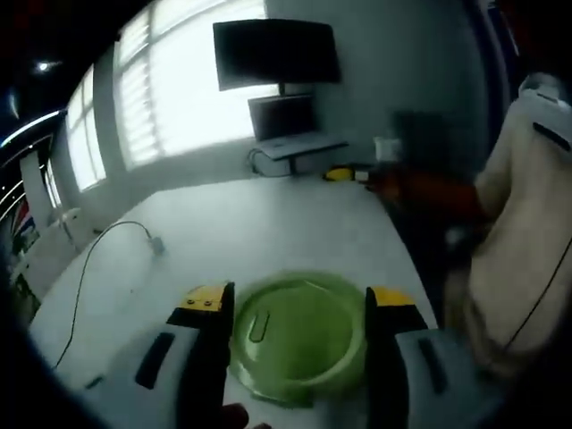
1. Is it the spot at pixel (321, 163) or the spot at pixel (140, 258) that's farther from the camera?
The spot at pixel (321, 163)
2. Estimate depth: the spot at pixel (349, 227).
43.3 cm
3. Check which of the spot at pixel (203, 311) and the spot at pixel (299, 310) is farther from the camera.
The spot at pixel (299, 310)
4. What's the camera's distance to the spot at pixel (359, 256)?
34.3 cm
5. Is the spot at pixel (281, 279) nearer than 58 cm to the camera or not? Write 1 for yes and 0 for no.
1
